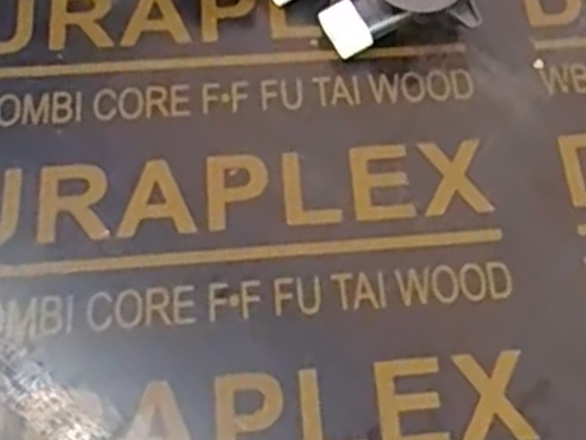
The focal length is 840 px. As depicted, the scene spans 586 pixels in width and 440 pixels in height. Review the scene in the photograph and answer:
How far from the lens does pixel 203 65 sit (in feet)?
1.287

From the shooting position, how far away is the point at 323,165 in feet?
1.205

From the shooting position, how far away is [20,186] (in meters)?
0.365

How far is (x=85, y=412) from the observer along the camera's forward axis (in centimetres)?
32.1

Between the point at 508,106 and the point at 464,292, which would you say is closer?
the point at 464,292

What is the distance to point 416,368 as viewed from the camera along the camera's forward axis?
32.8 cm

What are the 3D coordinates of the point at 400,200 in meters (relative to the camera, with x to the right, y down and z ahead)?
(0.047, -0.008, 0.362)

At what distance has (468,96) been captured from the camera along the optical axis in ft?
1.261

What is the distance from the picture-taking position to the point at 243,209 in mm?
360

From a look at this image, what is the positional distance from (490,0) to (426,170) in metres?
0.099

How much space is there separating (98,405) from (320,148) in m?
0.142

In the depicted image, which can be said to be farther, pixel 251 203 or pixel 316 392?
pixel 251 203

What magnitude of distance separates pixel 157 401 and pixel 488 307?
0.447ft

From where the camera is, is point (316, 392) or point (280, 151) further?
point (280, 151)

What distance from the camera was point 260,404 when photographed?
12.71 inches

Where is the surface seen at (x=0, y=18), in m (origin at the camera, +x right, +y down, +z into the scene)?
(-0.135, -0.093, 0.401)

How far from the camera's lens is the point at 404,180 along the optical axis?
36.6 cm

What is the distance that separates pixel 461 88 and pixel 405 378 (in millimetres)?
141

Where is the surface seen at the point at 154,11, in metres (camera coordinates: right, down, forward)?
(-0.065, -0.099, 0.406)

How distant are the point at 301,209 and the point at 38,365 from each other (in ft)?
0.399

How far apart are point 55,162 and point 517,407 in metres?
0.218
